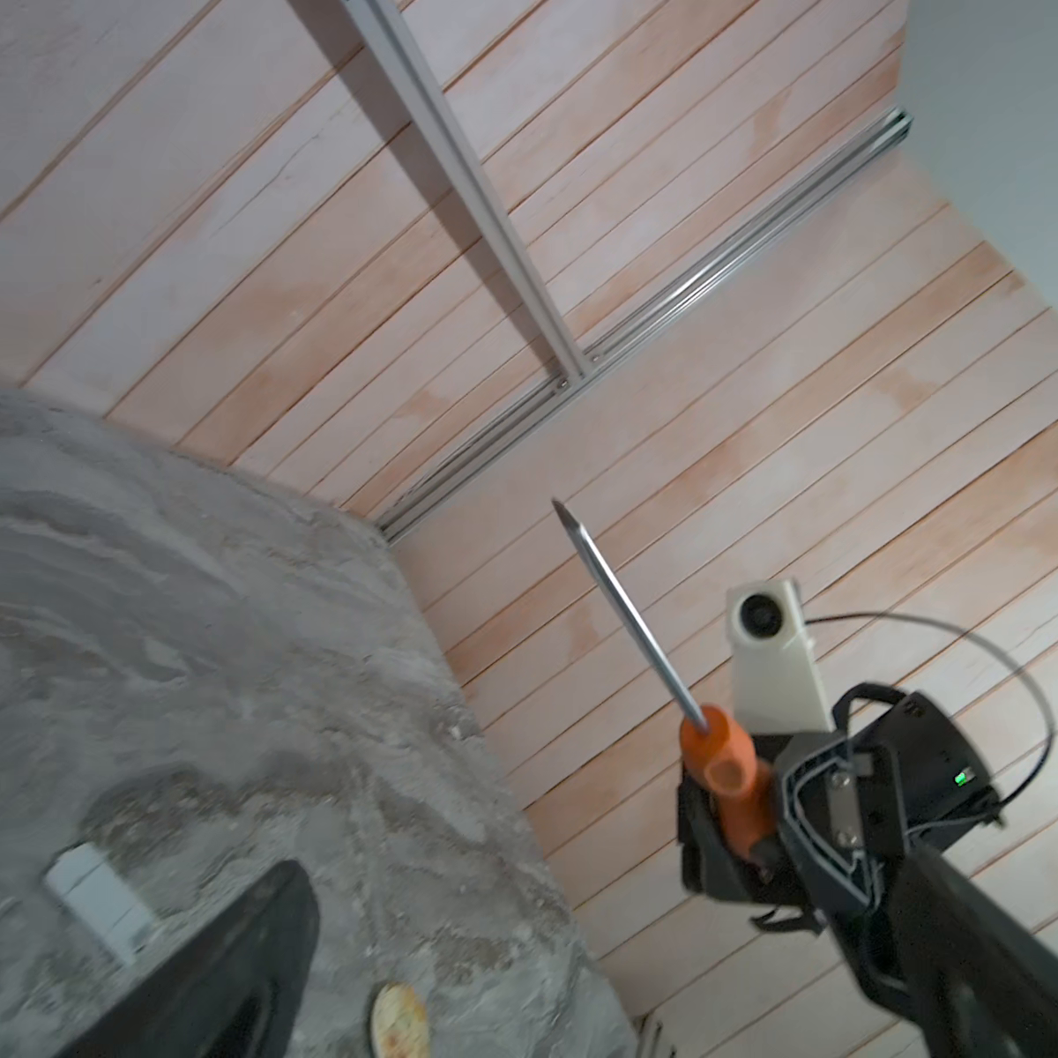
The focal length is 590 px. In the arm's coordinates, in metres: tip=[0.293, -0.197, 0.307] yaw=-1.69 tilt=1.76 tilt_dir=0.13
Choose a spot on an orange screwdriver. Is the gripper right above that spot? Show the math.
Orange screwdriver: pixel (718, 751)
Where the gripper would land: left of the image
Gap right in the image ≈ 0.048 m
Gap up in the image ≈ 0.098 m
Image right, in the arm's axes = (cos(yaw), sin(yaw)) = (cos(-1.69), sin(-1.69)) = (-0.119, -0.993)
Image up, in the arm's axes = (-sin(yaw), cos(yaw)) = (0.993, -0.119)
Move = gap right × image right + gap up × image up = 0.048 × (-0.119, -0.993) + 0.098 × (0.993, -0.119) = (0.092, -0.059) m
Goal = tip + move = (0.293, -0.197) + (0.092, -0.059) = (0.385, -0.256) m
Distance to move = √(0.092² + (-0.059)²) = 0.109 m
Lined up (within 0.02 m)? 0.109 ≥ 0.02, so no
